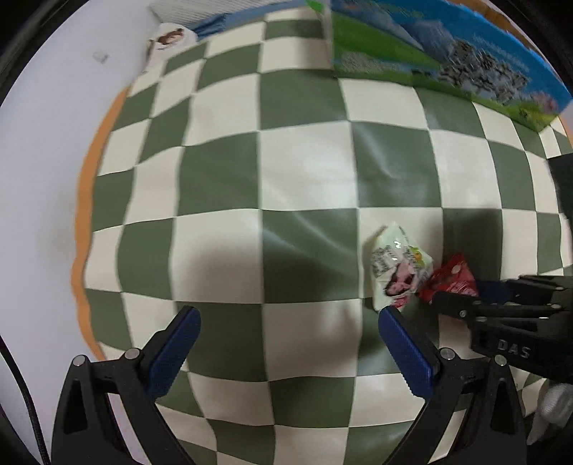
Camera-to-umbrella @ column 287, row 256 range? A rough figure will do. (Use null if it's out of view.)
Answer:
null
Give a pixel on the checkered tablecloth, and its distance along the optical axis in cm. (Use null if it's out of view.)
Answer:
column 304, row 168, 17 centimeters
